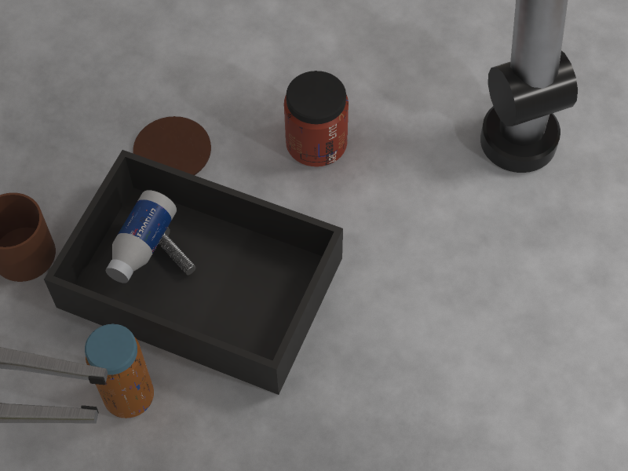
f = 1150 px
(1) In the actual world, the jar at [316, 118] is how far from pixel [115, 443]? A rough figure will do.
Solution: 0.5m.
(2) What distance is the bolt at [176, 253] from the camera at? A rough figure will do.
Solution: 1.4m.
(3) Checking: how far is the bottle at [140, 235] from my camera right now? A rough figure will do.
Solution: 1.4m.
